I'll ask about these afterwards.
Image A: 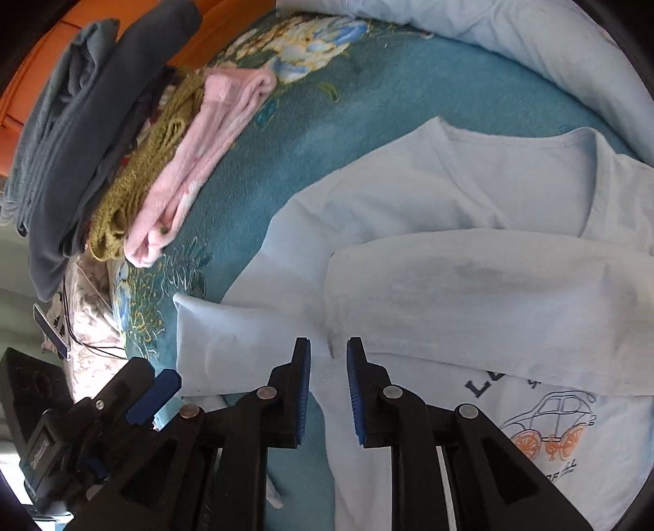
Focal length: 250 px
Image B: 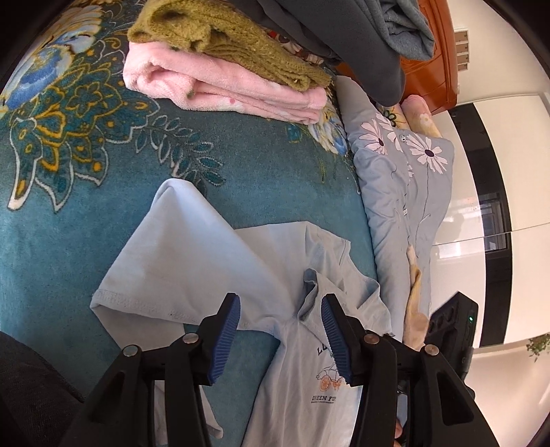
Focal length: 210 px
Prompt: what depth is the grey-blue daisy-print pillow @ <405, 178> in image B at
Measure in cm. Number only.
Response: 57.7

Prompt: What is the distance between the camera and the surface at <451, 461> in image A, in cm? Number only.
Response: 5.7

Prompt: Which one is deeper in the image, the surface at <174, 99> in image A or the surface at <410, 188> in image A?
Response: surface at <174, 99> in image A

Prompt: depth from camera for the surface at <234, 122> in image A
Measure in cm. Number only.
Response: 24.4

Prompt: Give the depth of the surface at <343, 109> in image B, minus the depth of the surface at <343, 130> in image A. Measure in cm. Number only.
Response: 27.9

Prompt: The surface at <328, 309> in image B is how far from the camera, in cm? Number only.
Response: 10.4

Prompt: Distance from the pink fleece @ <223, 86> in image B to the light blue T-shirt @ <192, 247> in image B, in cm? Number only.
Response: 16.8

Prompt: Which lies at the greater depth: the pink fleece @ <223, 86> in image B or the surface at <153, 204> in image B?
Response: pink fleece @ <223, 86> in image B

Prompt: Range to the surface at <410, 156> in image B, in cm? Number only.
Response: 69.1

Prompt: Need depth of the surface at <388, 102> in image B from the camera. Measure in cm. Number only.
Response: 21.8

